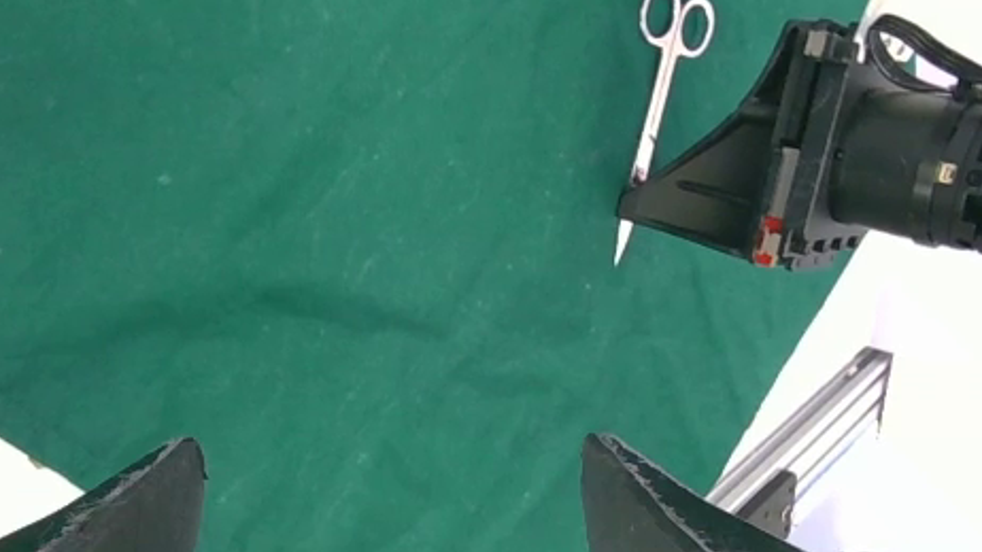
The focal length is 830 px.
Which direction and how far sideways to align the fingertips with the cloth at [173, 111] (millimeters)? -> left: 69 mm
Straight-line distance, gripper fingertips to the scissors at [664, 90] (millimeters)? -> approximately 317 mm
How far is the cloth at [173, 111] beyond where the jaws currently end, along the gripper axis (millimeters)? -> approximately 124 mm
